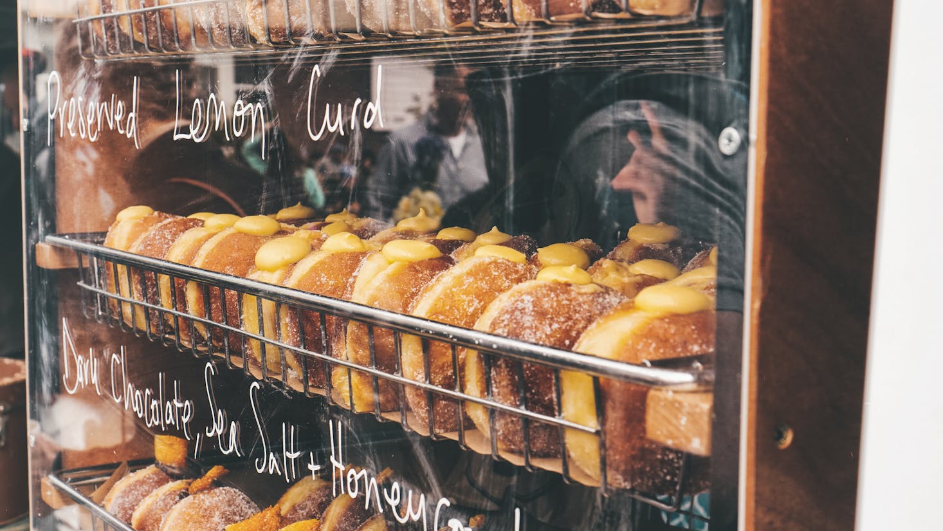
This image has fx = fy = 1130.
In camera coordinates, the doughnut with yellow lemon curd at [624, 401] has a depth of 49.3 cm.
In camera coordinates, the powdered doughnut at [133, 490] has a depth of 87.4 cm.
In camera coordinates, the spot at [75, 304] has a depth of 92.1 cm.
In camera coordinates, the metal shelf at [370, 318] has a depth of 58.2 cm.
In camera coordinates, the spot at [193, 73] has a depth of 78.1 cm.
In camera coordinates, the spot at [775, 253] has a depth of 46.0 cm.
